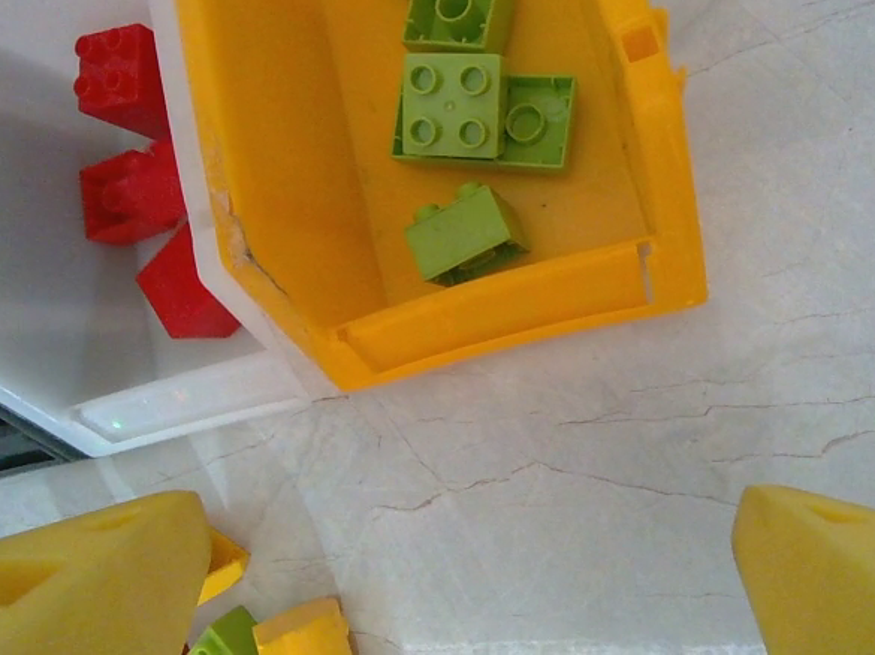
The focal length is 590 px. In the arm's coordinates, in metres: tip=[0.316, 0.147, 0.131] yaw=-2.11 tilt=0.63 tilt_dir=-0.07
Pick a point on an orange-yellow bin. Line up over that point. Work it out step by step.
Orange-yellow bin: pixel (497, 319)
Spot straight below the gripper: (576, 428)
Offset right in the picture ≈ -0.016 m
Offset up in the picture ≈ 0.037 m
Picture right, in the arm's axes = (cos(yaw), sin(yaw)) = (cos(-2.11), sin(-2.11)) = (-0.513, -0.858)
Picture up, in the arm's axes = (-sin(yaw), cos(yaw)) = (0.858, -0.513)
Move = offset right · picture right + offset up · picture up = -0.016 · (-0.513, -0.858) + 0.037 · (0.858, -0.513) = (0.040, -0.005) m
New position = tip + move = (0.316, 0.147) + (0.040, -0.005) = (0.356, 0.142) m
Distance to move = √(0.040² + (-0.005)²) = 0.040 m
Already lined up (within 0.02 m)? 0.040 ≥ 0.02, so no
